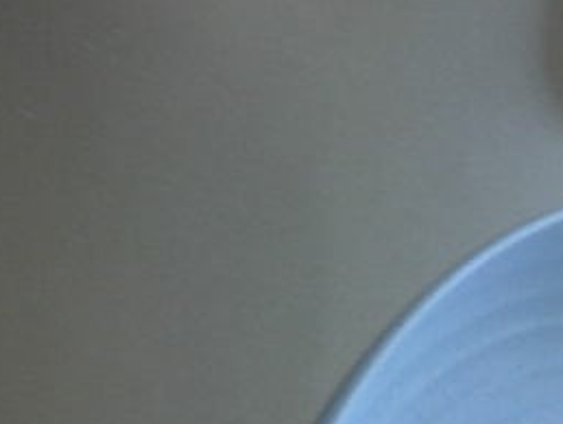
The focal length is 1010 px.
[request] For this image, is pixel <297, 84> less than 6.9 inches away from the camera?
[reply] No.
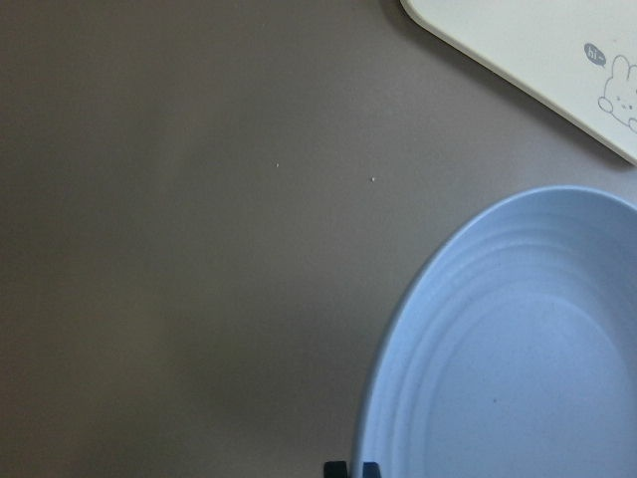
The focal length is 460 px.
[request] For this image, is pixel <71, 51> less than 5 inches away from the camera?
[reply] No.
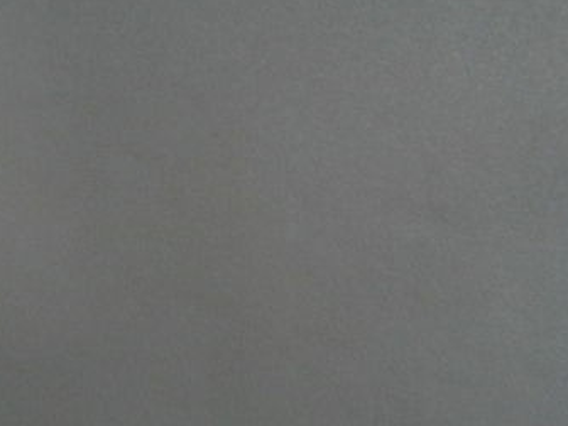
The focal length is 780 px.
[request] For this image, is pixel <0, 381> less than 4 inches away from the camera?
[reply] No.
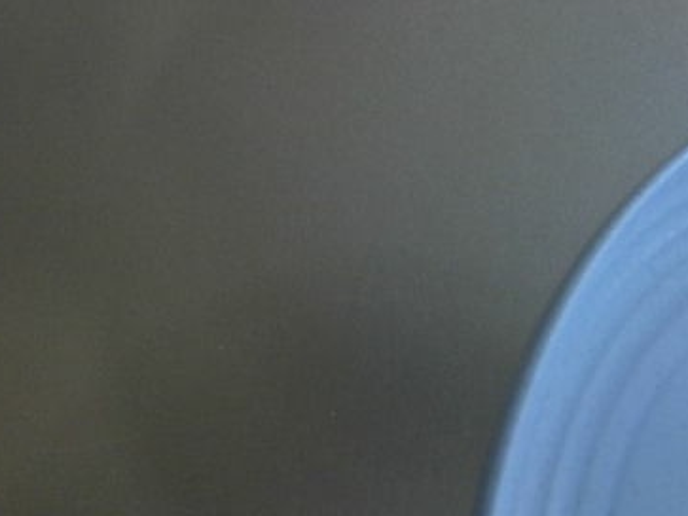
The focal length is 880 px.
[request] For this image, is pixel <163, 255> less than 20 inches away from the camera?
[reply] Yes.
